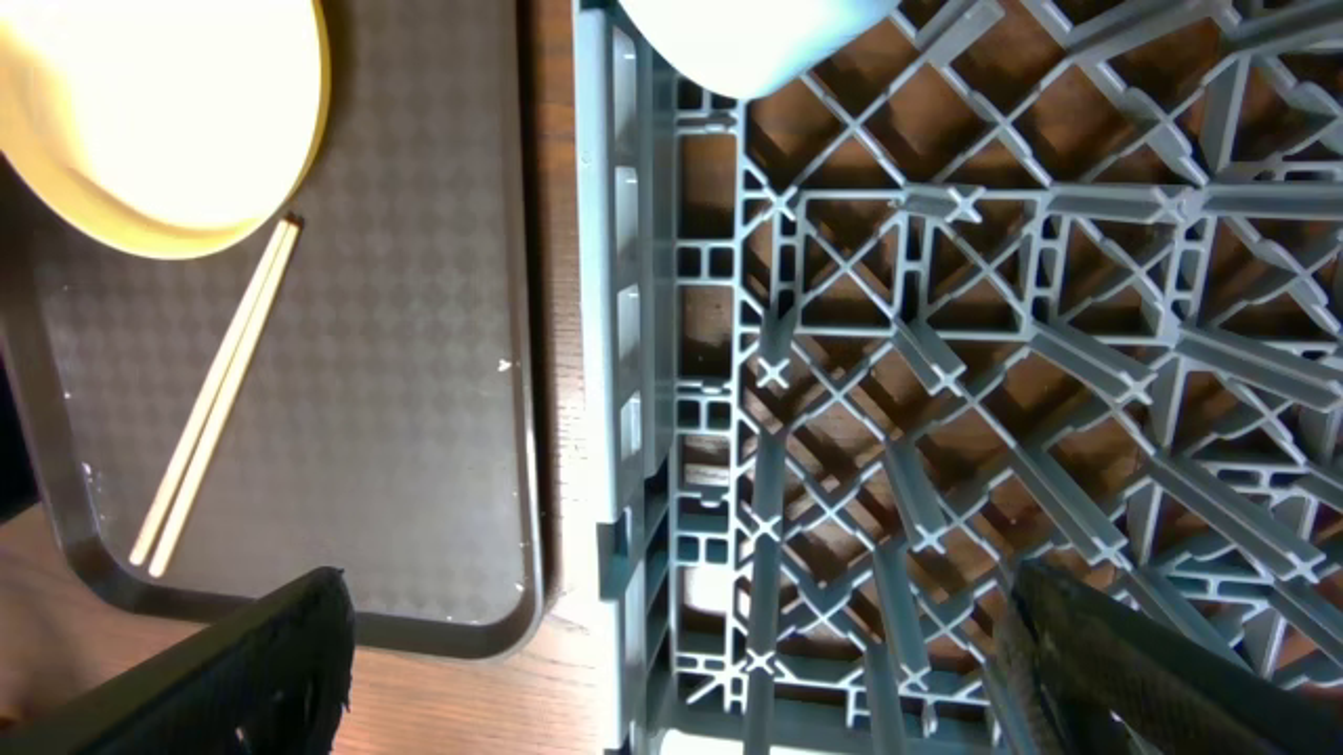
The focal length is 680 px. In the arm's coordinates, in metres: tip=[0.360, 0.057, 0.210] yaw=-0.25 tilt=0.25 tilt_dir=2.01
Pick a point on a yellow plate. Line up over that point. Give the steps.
Yellow plate: at (164, 93)
Going straight down, the gripper lands at: (746, 346)
Offset right in the image ≈ -0.278 m
Offset up in the image ≈ 0.111 m
Image right, in the arm's axes = (cos(yaw), sin(yaw)) = (cos(-0.25), sin(-0.25)) = (0.969, -0.247)
Image up, in the arm's axes = (-sin(yaw), cos(yaw)) = (0.247, 0.969)
Move = offset right * image right + offset up * image up = -0.278 * (0.969, -0.247) + 0.111 * (0.247, 0.969) = (-0.242, 0.176) m
Goal = tip + move = (0.360, 0.057) + (-0.242, 0.176) = (0.118, 0.233) m
Length of the move = sqrt((-0.242)^2 + 0.176^2) = 0.299 m
Lined up already (within 0.02 m)? 0.299 >= 0.02, so no
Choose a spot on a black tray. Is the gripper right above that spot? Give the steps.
Black tray: at (370, 481)
Going straight down, the gripper lands at: (746, 346)
Offset right in the image ≈ -0.198 m
Offset up in the image ≈ -0.085 m
Image right, in the arm's axes = (cos(yaw), sin(yaw)) = (cos(-0.25), sin(-0.25)) = (0.969, -0.247)
Image up, in the arm's axes = (-sin(yaw), cos(yaw)) = (0.247, 0.969)
Move = offset right * image right + offset up * image up = -0.198 * (0.969, -0.247) + (-0.085) * (0.247, 0.969) = (-0.213, -0.033) m
Goal = tip + move = (0.360, 0.057) + (-0.213, -0.033) = (0.147, 0.024) m
Length of the move = sqrt((-0.213)^2 + (-0.033)^2) = 0.216 m
Lined up (within 0.02 m)? 0.216 >= 0.02, so no
